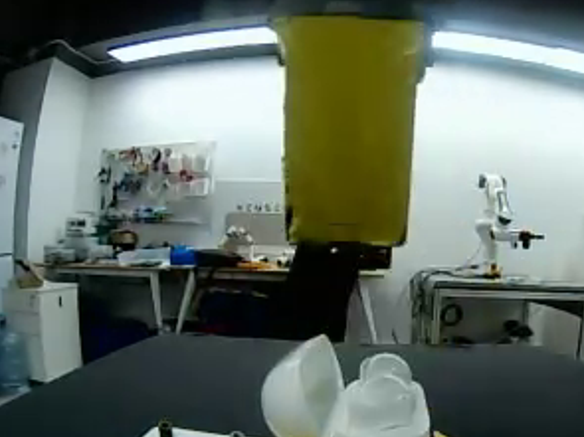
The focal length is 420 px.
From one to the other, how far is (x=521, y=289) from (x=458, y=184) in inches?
45.13

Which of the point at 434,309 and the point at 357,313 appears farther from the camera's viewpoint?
the point at 357,313

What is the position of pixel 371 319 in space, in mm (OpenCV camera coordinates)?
(516, 666, 2665)

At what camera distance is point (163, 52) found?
3.166 meters

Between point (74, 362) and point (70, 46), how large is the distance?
2669 millimetres

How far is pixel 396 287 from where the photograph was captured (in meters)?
2.907

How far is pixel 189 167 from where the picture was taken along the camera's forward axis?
10.993 ft

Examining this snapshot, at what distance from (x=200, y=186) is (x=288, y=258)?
3.199 feet

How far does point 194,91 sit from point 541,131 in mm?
2883

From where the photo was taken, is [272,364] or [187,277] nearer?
[272,364]

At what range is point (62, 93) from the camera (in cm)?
338.8

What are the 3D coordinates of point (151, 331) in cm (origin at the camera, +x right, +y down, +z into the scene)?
(-104.4, 76.4, 283.4)

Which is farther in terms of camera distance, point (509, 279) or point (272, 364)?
point (509, 279)

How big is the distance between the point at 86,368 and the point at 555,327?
3.017 m

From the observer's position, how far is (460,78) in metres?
3.043

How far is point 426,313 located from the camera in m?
2.296

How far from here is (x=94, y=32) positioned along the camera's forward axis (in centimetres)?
322.6

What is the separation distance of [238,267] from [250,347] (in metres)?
2.030

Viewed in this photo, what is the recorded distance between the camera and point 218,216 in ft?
10.709

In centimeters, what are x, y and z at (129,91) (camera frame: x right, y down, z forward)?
(-157.4, -121.4, 364.1)

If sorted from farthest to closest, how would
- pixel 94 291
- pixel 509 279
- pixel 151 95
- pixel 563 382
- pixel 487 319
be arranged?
pixel 151 95, pixel 94 291, pixel 487 319, pixel 509 279, pixel 563 382

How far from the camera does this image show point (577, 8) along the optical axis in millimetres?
2411

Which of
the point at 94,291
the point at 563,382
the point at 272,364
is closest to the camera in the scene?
the point at 563,382
